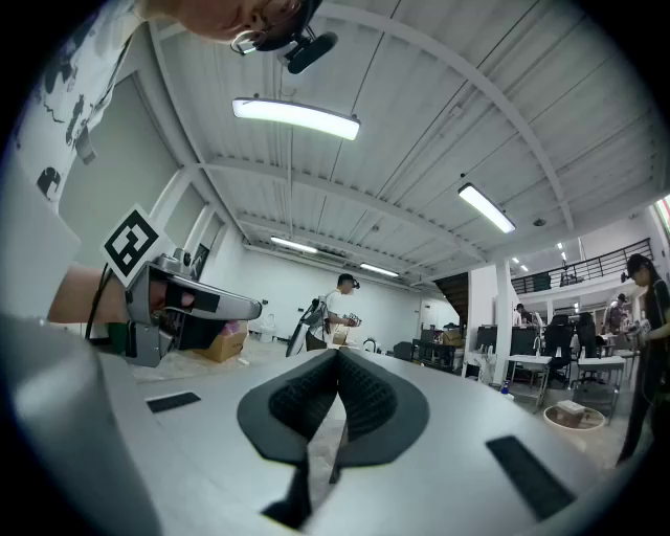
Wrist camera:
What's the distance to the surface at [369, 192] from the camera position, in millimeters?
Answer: 2351 mm
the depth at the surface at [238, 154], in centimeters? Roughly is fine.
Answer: 191 cm
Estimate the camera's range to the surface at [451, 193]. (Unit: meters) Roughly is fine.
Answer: 1.91 m
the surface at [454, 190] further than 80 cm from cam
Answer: yes
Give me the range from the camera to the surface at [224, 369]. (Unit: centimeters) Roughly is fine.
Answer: 193 cm
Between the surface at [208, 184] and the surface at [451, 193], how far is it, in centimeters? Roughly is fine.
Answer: 434 cm
